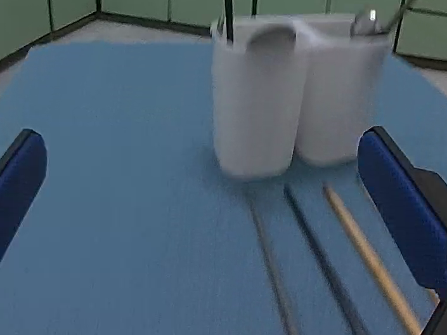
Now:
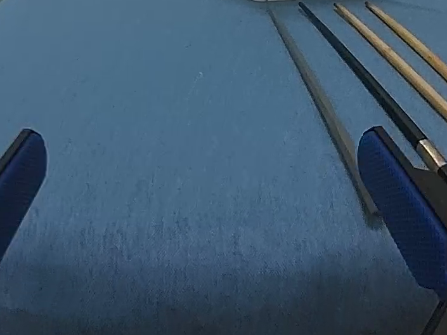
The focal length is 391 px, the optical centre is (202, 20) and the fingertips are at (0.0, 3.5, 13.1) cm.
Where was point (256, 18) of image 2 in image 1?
[235, 213]
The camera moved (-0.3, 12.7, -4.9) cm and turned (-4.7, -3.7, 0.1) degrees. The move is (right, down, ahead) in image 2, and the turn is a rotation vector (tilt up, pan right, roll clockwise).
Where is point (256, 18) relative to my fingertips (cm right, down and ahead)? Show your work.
In image 1: (235, 213)
Lens distortion: too large to triangulate
Estimated depth: about 32.9 cm
Right of the camera = (x - centre x) * depth / focal length = (256 - 202) * 32.9 / 391 = 4.5 cm
Down from the camera = (y - centre y) * depth / focal length = (18 - 20) * 32.9 / 391 = -0.2 cm
From the fingertips = (right, down, depth) - fingertips = (4.5, -0.2, 32.9) - (0.0, 3.5, 13.1) = (4.5, -3.7, 19.8) cm
Is that point where the fingertips would close? no
